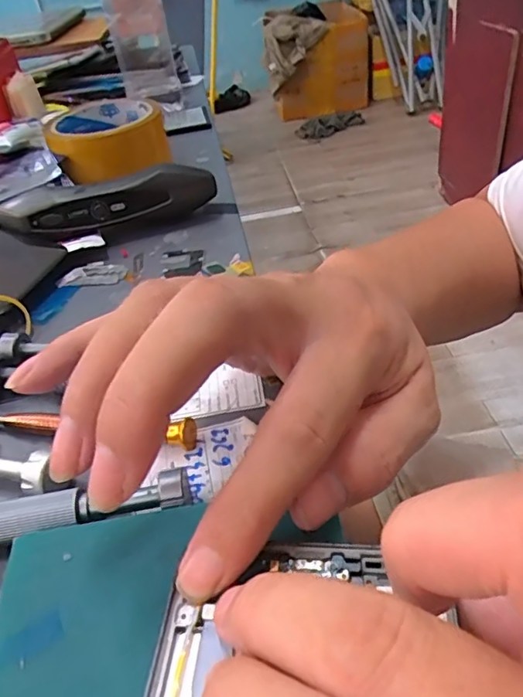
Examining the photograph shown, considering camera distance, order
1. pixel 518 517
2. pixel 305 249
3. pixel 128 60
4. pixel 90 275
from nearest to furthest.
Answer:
pixel 518 517
pixel 90 275
pixel 128 60
pixel 305 249

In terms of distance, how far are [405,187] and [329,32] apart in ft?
3.079

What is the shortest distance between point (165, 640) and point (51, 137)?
1.293 ft

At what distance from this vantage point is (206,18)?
186.2 cm

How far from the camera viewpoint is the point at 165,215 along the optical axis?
0.363m

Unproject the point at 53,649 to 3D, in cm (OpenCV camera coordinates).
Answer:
(-5.8, 8.4, 14.8)

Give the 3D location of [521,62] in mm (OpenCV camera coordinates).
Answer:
(620, -681, 1265)

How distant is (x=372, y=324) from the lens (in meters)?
0.179

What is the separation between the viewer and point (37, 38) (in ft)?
3.591

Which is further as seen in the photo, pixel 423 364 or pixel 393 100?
pixel 393 100

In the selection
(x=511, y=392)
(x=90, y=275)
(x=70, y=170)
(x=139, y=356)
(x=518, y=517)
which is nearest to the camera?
(x=518, y=517)

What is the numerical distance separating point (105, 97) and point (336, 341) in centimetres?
60.5

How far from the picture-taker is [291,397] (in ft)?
0.510

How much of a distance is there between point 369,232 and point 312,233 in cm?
21.8

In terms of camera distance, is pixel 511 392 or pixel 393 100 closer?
pixel 511 392

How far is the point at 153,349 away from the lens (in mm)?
131

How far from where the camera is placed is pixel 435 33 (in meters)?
2.343

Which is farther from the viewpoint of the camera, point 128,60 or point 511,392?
point 511,392

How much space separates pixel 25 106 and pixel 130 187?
31.2 cm

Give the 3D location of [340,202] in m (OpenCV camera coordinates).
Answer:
(0.287, -0.533, 1.940)

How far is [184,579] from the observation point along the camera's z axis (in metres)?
0.149

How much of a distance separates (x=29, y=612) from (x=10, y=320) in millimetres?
185

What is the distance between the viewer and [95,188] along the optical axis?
1.136 ft
